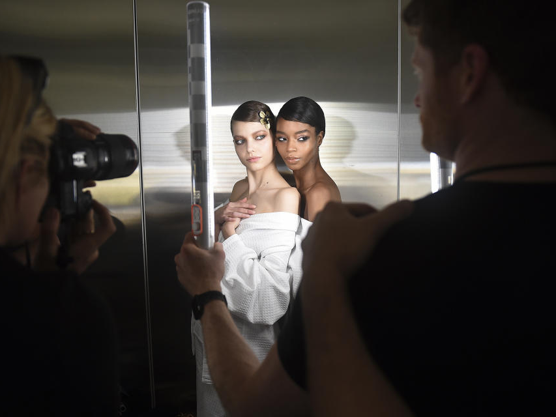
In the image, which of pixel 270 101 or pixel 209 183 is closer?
pixel 209 183

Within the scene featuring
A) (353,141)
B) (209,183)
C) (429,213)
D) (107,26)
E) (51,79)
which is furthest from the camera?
(353,141)

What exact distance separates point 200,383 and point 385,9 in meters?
1.85

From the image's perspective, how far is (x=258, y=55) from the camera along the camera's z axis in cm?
198

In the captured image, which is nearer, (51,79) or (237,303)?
(51,79)

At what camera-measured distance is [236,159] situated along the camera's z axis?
1.95m

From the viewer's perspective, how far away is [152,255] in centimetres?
201

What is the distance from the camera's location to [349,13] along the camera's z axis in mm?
2042

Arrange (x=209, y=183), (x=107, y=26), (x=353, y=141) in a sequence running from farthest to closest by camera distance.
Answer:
(x=353, y=141), (x=107, y=26), (x=209, y=183)

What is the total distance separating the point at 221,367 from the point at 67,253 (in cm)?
31

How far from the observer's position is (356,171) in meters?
2.08

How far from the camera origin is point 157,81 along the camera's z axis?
6.37 ft

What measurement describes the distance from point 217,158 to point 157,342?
0.86 m

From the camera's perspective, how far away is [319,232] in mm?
534

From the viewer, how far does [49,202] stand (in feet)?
2.10

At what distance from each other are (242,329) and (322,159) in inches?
32.1

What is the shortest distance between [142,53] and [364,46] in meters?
0.99

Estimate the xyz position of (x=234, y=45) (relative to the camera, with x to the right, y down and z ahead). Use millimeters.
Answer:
(-192, -713, 1967)

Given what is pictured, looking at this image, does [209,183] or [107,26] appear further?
[107,26]

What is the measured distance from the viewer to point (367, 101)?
2.08m

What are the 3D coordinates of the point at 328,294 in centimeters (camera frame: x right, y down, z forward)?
(6, 10, 52)

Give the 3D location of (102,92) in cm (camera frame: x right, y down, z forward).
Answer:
(-48, -31, 121)

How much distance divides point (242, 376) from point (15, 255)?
39 cm
